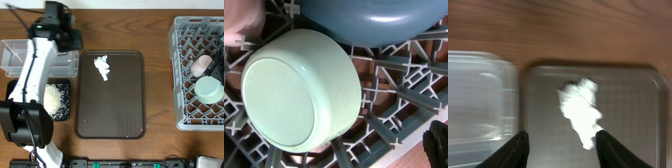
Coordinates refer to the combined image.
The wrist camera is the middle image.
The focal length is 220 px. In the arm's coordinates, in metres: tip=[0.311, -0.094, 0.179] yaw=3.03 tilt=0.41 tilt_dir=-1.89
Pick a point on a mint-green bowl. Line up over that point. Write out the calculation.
Mint-green bowl: pixel (302, 96)
Going straight down, the gripper lands at: (308, 104)
Gap right in the picture ≈ -0.005 m
Gap up in the picture ≈ 0.006 m
Picture right, in the arm's axes = (cos(yaw), sin(yaw)) = (cos(3.03), sin(3.03)) = (-0.994, 0.111)
Picture up, in the arm's axes = (-sin(yaw), cos(yaw)) = (-0.111, -0.994)
Move = gap right × picture right + gap up × picture up = -0.005 × (-0.994, 0.111) + 0.006 × (-0.111, -0.994) = (0.004, -0.007) m
Target = tip + move = (0.311, -0.094) + (0.004, -0.007) = (0.315, -0.101) m
Distance to move = √(0.004² + (-0.007)²) = 0.008 m
Lined up before the move (within 0.02 m)? 0.008 < 0.02, so yes
